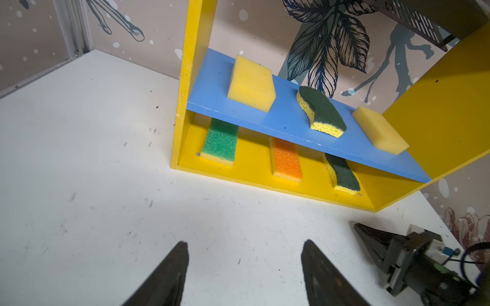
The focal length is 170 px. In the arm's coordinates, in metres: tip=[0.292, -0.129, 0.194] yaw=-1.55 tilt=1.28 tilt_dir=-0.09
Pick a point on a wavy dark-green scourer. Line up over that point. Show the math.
Wavy dark-green scourer: pixel (322, 111)
Spot straight below the gripper: (189, 299)
Offset right in the image ≈ 0.156 m
Offset up in the image ≈ 0.227 m
Image right, in the arm's axes = (cos(yaw), sin(yaw)) = (cos(-1.55), sin(-1.55)) = (0.021, -1.000)
Image up, in the arm's axes = (-sin(yaw), cos(yaw)) = (1.000, 0.021)
Move = offset right × image right + offset up × image up = 0.156 × (0.021, -1.000) + 0.227 × (1.000, 0.021) = (0.230, -0.151) m
Goal = tip + move = (0.292, -0.129) + (0.230, -0.151) = (0.522, -0.280) m
Distance to move = √(0.230² + (-0.151)²) = 0.275 m
Lined up to begin with (within 0.02 m)? 0.275 ≥ 0.02, so no
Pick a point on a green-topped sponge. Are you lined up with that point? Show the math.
Green-topped sponge: pixel (220, 141)
Spot straight below the gripper: (189, 299)
Offset right in the image ≈ 0.008 m
Offset up in the image ≈ 0.237 m
Image right, in the arm's axes = (cos(yaw), sin(yaw)) = (cos(-1.55), sin(-1.55)) = (0.021, -1.000)
Image up, in the arm's axes = (-sin(yaw), cos(yaw)) = (1.000, 0.021)
Move = offset right × image right + offset up × image up = 0.008 × (0.021, -1.000) + 0.237 × (1.000, 0.021) = (0.237, -0.003) m
Goal = tip + move = (0.292, -0.129) + (0.237, -0.003) = (0.529, -0.132) m
Distance to move = √(0.237² + (-0.003)²) = 0.237 m
Lined up (within 0.02 m)? 0.237 ≥ 0.02, so no
